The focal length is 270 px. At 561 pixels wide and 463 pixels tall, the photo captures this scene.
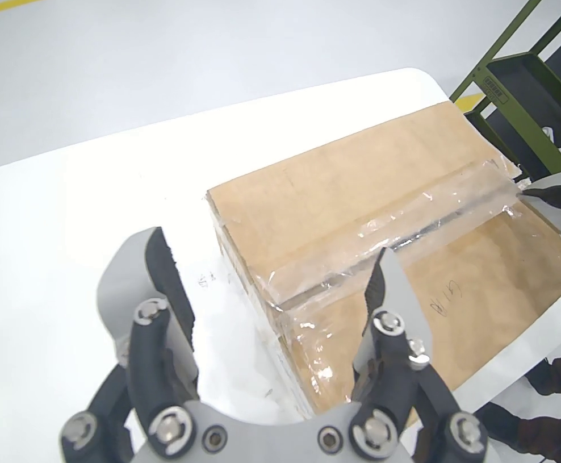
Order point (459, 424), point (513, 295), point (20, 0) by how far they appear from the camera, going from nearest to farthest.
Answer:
point (459, 424) < point (513, 295) < point (20, 0)

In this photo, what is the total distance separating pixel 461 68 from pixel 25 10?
8.294 ft

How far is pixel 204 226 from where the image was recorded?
39.7 cm

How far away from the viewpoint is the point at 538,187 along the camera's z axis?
234 mm

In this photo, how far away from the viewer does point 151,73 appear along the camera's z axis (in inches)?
50.39

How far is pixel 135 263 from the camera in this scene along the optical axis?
92 mm

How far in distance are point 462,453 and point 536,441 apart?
1207mm

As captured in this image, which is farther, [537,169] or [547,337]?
[537,169]

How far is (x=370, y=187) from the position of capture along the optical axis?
0.861 ft

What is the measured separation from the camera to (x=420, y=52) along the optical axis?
166.7 cm

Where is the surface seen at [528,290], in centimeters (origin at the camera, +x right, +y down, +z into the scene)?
(23.9, 5.6, 25.0)

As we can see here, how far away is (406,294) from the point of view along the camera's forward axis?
10.2 centimetres

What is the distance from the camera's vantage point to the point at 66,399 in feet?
0.95

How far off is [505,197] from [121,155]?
0.51 meters

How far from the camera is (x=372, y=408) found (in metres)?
0.06

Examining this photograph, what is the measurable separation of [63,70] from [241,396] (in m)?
1.63

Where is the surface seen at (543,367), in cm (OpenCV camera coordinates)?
(100.5, 51.3, 94.7)

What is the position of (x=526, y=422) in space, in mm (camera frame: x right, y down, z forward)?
(842, 647, 828)

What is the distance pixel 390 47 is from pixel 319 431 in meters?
2.05

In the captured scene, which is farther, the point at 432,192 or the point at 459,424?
the point at 432,192

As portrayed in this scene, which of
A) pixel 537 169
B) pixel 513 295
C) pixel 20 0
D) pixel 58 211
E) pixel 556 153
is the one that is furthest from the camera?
pixel 20 0

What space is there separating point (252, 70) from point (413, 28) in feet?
3.85
